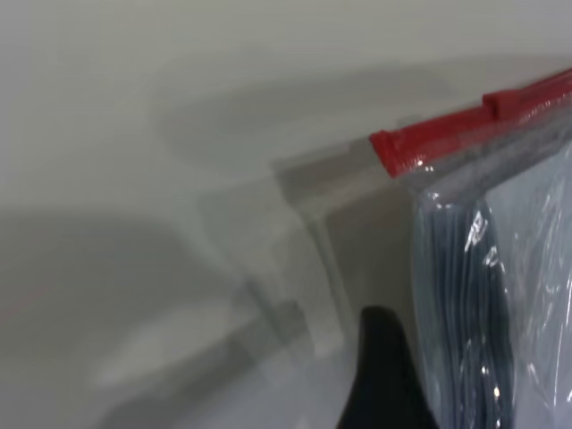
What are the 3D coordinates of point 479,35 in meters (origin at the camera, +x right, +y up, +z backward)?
(0.071, 0.070, -0.209)

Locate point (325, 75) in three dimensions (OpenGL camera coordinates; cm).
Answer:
(1.0, 4.4, -16.6)

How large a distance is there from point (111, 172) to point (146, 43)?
3.5 centimetres

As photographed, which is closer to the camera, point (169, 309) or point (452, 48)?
point (169, 309)

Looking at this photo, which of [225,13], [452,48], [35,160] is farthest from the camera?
[452,48]

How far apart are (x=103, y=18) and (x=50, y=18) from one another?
12 millimetres

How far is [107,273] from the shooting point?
129mm

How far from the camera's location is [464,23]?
20.4 cm

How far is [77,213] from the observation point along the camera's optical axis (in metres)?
0.126

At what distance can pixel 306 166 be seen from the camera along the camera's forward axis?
0.522ft

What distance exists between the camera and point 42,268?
122mm

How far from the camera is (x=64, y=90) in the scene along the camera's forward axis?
127mm

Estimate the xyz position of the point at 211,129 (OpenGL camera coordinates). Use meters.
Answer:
(-0.021, 0.024, -0.144)

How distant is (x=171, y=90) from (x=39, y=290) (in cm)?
5.8

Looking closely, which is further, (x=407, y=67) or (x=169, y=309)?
(x=407, y=67)

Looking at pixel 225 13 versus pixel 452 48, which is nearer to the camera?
pixel 225 13

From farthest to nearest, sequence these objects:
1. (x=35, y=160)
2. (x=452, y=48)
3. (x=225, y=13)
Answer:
(x=452, y=48) → (x=225, y=13) → (x=35, y=160)

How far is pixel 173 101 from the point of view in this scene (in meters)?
0.140

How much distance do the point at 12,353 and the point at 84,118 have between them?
5.5 cm

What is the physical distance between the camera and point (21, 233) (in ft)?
0.392

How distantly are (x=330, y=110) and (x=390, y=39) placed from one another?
0.039m

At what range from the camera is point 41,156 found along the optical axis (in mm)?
123
